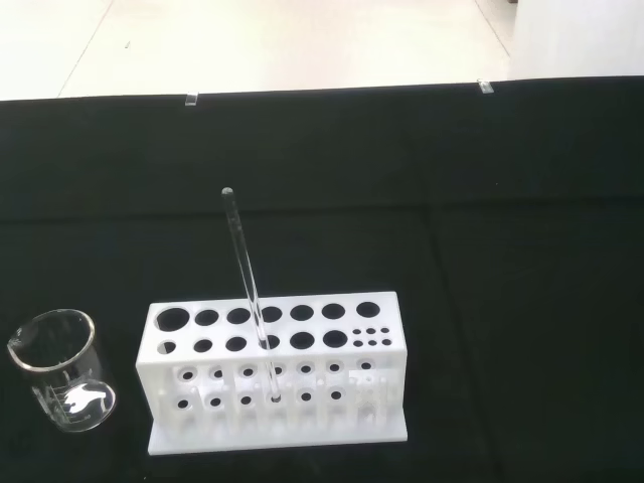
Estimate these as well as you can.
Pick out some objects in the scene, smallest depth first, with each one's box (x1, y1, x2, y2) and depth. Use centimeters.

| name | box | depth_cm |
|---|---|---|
| clear glass beaker | [7, 309, 116, 432] | 50.3 |
| white test tube rack | [136, 292, 407, 455] | 54.8 |

